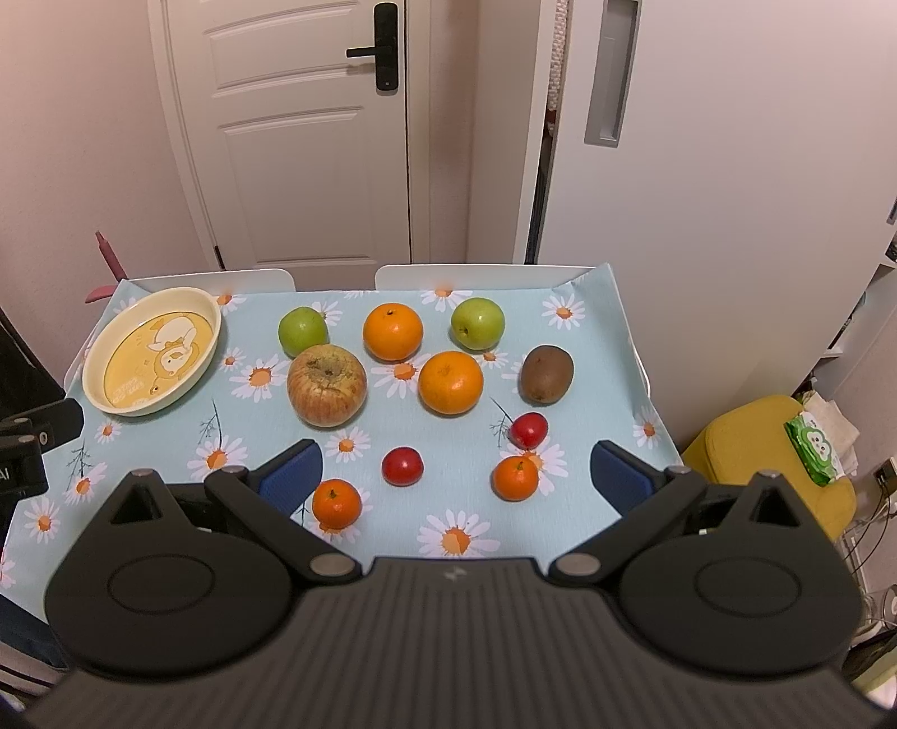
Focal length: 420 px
<question>Do you know how wide the kiwi at (546, 367) is, in centimetres?</question>
<answer>approx. 5.0cm</answer>
<question>i need the depth for the kiwi at (546, 367)
(in centimetres)</question>
<answer>approx. 38.2cm</answer>
<question>nearer the camera? the light blue daisy cloth at (460, 538) or the yellow stool at (768, 459)</question>
<answer>the light blue daisy cloth</answer>
<question>Find the distance between the large streaked apple at (327, 384) and the camera. (in centimetres)</question>
<answer>approx. 33.1cm</answer>
